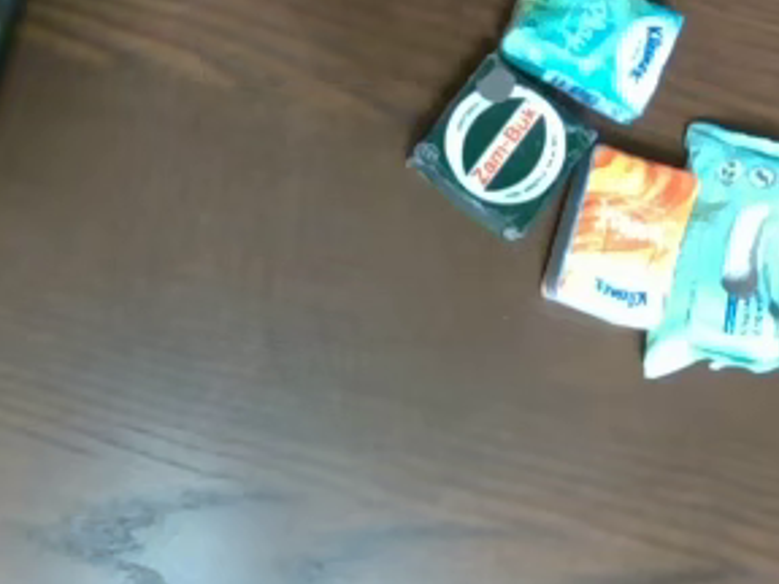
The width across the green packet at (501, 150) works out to 63 mm.
